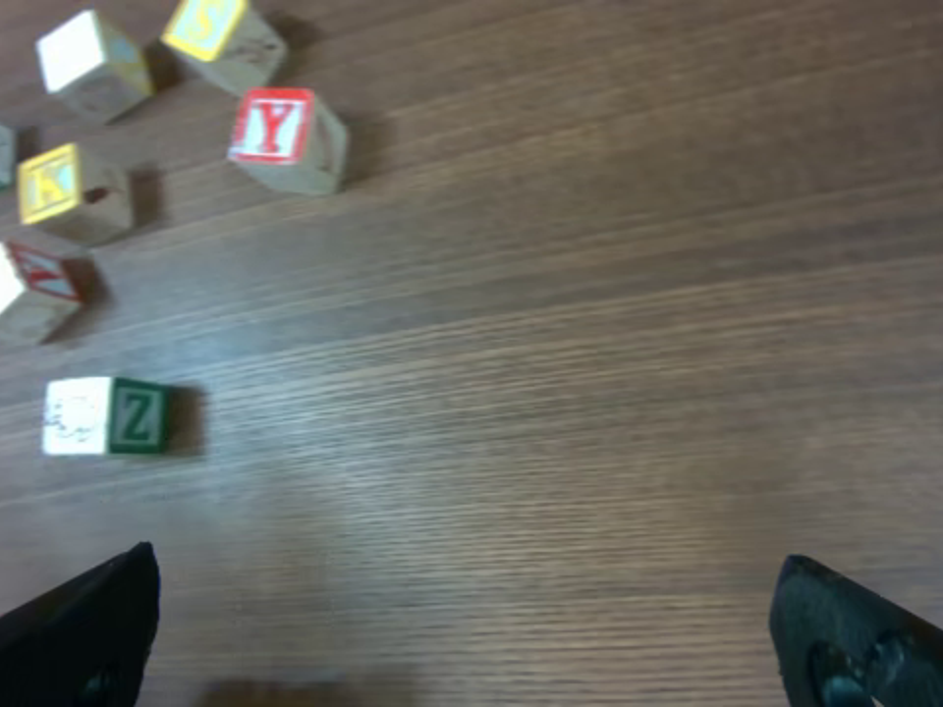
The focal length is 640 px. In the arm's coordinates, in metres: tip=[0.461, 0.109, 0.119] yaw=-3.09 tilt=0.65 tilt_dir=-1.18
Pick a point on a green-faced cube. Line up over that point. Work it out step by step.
Green-faced cube: pixel (107, 413)
Going straight down, the gripper lands at: (559, 521)
Error right in the image ~ -0.165 m
Error up in the image ~ 0.037 m
Image right, in the arm's axes = (cos(yaw), sin(yaw)) = (cos(-3.09), sin(-3.09)) = (-0.999, -0.052)
Image up, in the arm's axes = (-sin(yaw), cos(yaw)) = (0.052, -0.999)
Move = error right * image right + error up * image up = -0.165 * (-0.999, -0.052) + 0.037 * (0.052, -0.999) = (0.167, -0.028) m
Goal = tip + move = (0.461, 0.109) + (0.167, -0.028) = (0.628, 0.081) m
Distance to move = sqrt(0.167**2 + (-0.028)**2) = 0.169 m
Lined up to begin with (within 0.02 m)? 0.169 >= 0.02, so no
